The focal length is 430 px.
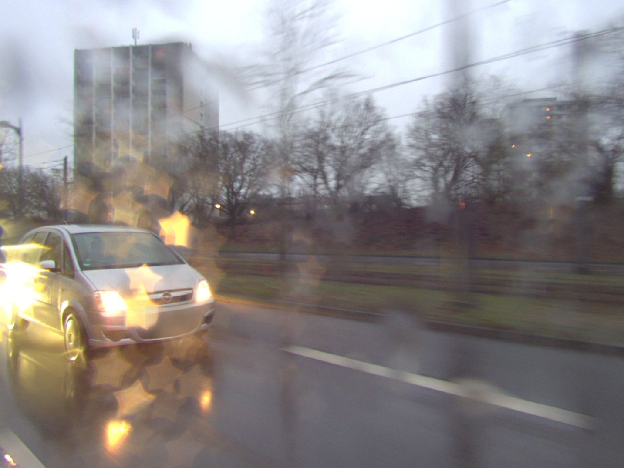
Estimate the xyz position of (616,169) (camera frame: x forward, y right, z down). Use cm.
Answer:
(2965, 2136, -441)

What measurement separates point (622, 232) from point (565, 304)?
72.0ft

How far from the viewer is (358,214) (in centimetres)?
3983

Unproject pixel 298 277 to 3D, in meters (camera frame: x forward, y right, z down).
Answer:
(13.45, -0.42, 1.29)

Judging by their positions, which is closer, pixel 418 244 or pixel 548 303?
pixel 548 303

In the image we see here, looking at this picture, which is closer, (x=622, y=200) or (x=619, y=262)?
(x=619, y=262)

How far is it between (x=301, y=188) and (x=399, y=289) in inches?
1298

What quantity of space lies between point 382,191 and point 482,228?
12.1 meters

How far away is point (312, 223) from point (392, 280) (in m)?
29.5

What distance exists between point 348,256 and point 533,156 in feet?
49.7

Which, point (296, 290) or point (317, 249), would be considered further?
point (317, 249)

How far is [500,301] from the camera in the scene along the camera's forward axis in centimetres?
802

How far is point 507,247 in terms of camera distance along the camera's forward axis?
87.8 feet

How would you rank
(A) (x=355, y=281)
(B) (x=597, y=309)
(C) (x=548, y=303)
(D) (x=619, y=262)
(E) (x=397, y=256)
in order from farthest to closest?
(E) (x=397, y=256) > (D) (x=619, y=262) > (A) (x=355, y=281) > (C) (x=548, y=303) > (B) (x=597, y=309)

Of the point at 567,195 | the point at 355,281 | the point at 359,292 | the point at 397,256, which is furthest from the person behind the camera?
the point at 567,195

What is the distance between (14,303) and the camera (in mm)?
6663

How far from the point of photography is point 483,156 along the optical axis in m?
25.4

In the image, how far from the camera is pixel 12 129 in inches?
768

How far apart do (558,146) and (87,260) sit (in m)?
25.9

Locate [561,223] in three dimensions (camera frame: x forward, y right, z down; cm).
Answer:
(2755, 1616, -68)

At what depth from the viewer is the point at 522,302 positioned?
805 centimetres

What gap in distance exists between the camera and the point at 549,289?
9.71 metres

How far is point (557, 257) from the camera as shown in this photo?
23.5 metres
